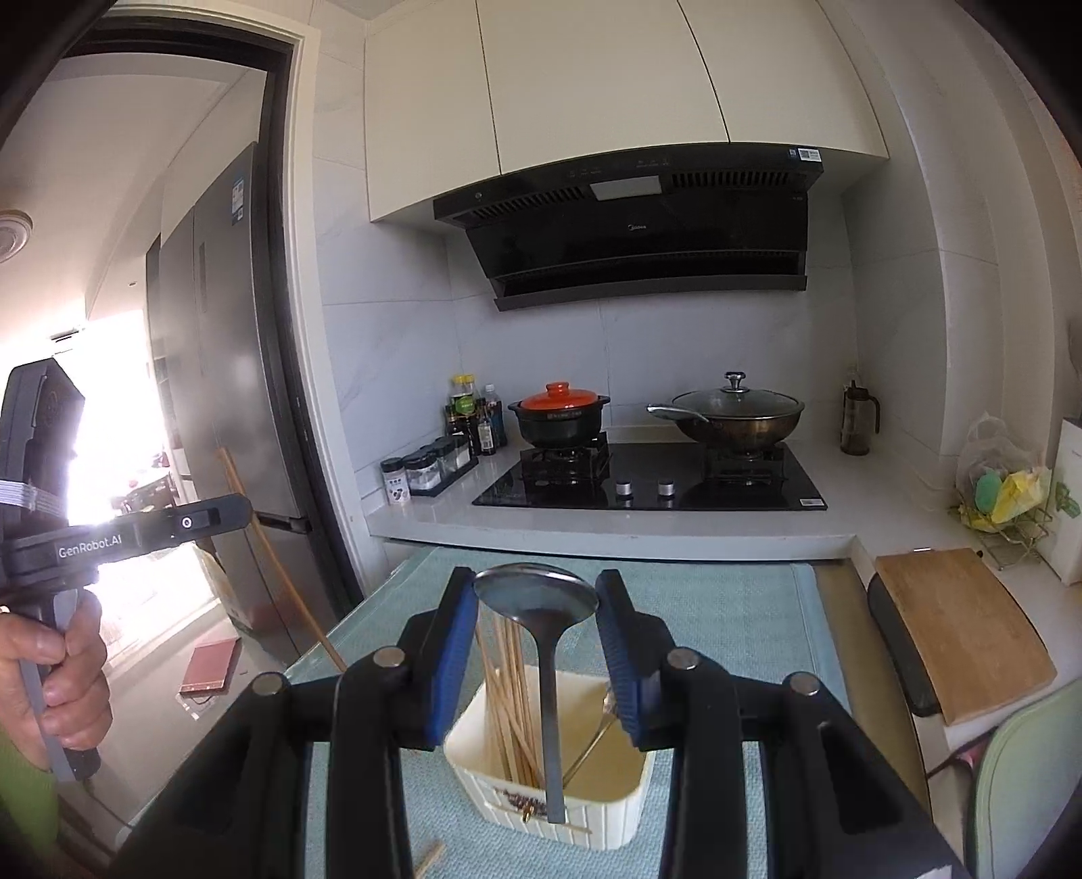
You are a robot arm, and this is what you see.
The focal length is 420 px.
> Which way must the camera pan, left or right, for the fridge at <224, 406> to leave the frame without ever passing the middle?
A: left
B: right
B
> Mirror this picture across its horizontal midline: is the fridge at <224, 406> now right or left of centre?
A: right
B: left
B
